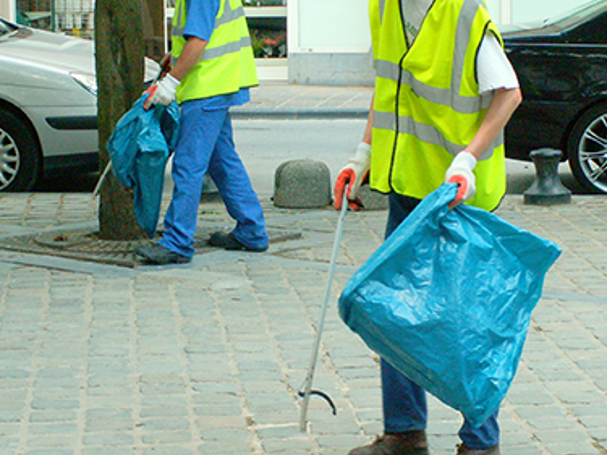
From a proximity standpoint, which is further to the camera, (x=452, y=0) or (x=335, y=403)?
(x=335, y=403)

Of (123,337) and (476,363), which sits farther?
(123,337)

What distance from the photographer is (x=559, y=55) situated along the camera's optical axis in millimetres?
20033

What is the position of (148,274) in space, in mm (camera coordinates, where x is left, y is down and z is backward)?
(768, 232, -14506)

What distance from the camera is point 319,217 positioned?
59.4ft

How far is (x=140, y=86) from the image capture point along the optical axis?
16054 millimetres

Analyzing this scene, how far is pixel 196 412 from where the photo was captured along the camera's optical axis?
10.0m

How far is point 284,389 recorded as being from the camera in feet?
34.8

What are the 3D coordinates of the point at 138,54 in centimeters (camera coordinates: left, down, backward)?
(90, -94, -1596)

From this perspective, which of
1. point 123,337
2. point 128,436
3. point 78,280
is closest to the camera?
point 128,436

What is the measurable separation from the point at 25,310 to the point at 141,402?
2.90m

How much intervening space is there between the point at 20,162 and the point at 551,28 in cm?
384

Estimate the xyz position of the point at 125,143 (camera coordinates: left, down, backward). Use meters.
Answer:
(0.90, -0.42, -14.77)

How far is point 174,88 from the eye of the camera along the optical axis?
14.6 m

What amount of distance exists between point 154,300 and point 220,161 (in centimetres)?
220

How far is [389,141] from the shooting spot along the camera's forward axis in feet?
29.0

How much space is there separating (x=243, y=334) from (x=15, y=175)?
861cm

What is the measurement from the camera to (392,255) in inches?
314

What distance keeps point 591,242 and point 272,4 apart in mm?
22516

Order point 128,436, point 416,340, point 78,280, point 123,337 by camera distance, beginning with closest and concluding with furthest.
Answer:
point 416,340
point 128,436
point 123,337
point 78,280

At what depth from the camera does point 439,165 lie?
8.71m

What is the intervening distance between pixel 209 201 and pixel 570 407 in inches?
395

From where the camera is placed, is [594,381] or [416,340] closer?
[416,340]
